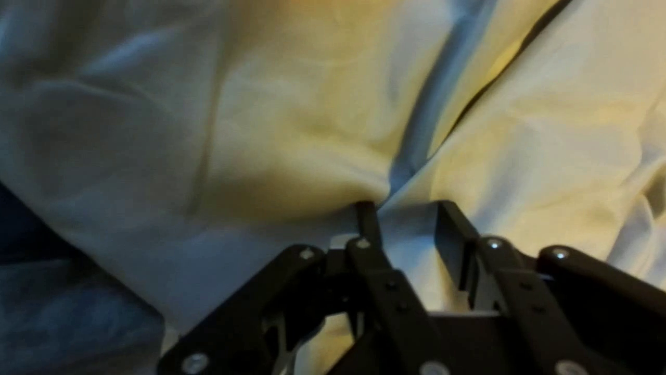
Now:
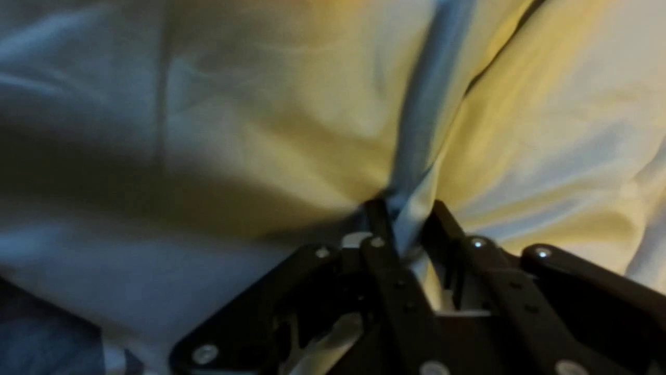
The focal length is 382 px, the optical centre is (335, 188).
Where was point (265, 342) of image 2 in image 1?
on the gripper
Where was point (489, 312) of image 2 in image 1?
on the gripper
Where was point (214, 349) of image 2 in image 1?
on the gripper
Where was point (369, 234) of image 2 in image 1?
on the gripper
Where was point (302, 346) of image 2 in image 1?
on the gripper
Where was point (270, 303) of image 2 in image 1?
on the gripper
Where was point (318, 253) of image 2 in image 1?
on the gripper
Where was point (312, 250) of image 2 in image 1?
on the gripper
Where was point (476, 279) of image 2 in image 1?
on the gripper
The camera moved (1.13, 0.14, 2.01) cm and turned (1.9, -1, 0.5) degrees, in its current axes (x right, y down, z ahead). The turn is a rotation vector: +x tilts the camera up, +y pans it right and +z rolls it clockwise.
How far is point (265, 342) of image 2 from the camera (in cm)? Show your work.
Match in image 1: it moves with the camera, so can't triangulate
Depth ≈ 8.6 cm
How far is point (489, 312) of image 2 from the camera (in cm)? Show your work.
Match in image 1: it moves with the camera, so can't triangulate
Depth ≈ 9.7 cm
